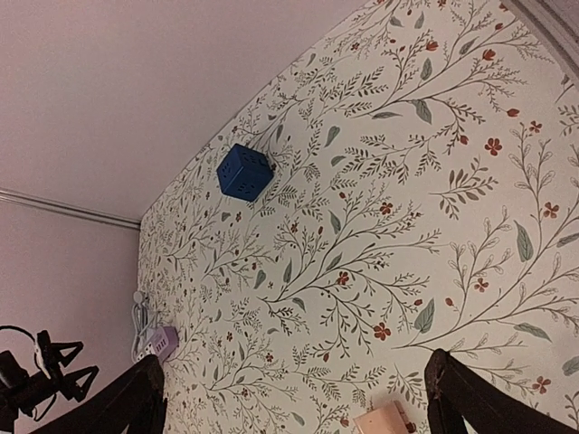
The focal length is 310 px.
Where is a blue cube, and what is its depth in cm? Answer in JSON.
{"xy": [244, 172], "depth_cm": 43.6}
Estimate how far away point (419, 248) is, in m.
0.28
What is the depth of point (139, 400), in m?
0.07
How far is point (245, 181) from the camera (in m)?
0.45
